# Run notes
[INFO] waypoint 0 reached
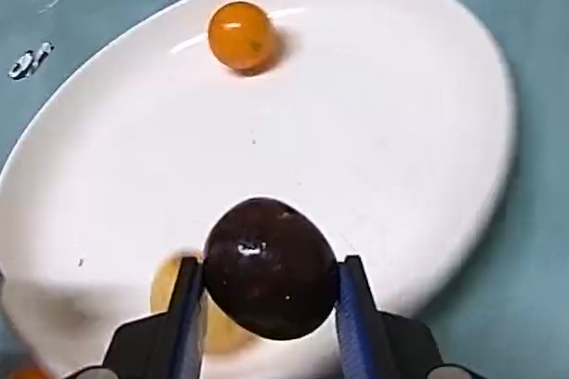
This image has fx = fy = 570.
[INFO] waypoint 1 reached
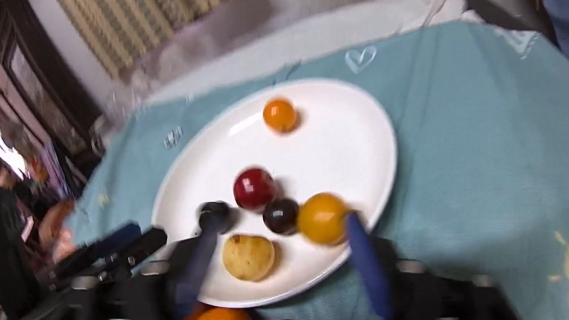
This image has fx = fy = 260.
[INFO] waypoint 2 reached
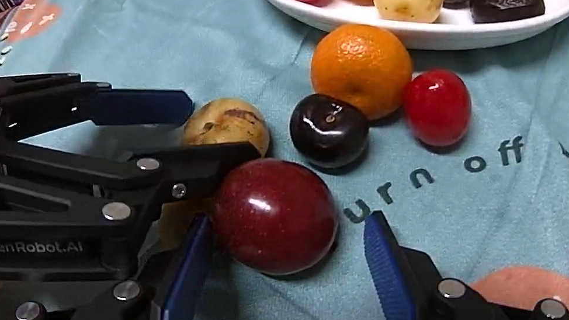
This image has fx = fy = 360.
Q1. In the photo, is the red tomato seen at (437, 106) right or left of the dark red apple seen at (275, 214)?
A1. right

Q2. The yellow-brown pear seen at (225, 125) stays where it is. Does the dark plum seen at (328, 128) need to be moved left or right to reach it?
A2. left

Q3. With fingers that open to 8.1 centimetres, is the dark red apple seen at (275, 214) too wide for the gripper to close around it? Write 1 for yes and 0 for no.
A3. 0

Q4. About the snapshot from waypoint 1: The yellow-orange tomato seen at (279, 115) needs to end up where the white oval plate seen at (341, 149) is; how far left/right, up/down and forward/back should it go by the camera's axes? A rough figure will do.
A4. right: 6 centimetres, down: 4 centimetres and back: 4 centimetres

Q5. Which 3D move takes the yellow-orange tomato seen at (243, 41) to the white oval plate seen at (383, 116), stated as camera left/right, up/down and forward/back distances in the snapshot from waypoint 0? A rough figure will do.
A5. right: 7 centimetres, down: 4 centimetres and back: 4 centimetres

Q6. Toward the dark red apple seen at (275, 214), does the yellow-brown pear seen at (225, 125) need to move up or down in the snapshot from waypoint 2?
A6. down

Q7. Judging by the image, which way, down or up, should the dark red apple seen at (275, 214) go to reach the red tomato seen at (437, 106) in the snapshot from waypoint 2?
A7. up

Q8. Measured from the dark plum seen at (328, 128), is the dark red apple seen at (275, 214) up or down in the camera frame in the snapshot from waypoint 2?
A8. down

